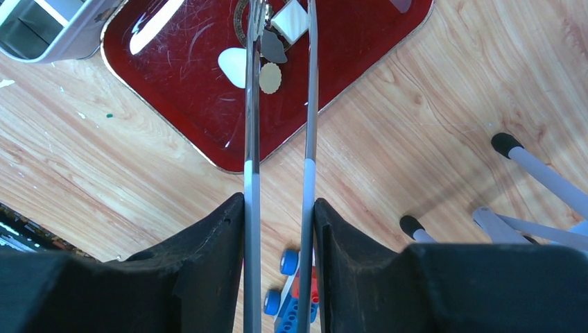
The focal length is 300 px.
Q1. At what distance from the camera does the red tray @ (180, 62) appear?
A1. 25.8 cm.

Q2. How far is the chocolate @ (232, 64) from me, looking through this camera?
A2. 24.2 cm.

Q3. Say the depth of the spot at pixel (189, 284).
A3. 6.7 cm.

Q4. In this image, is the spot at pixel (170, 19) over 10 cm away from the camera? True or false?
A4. True.

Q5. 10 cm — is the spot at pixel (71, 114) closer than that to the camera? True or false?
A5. False.

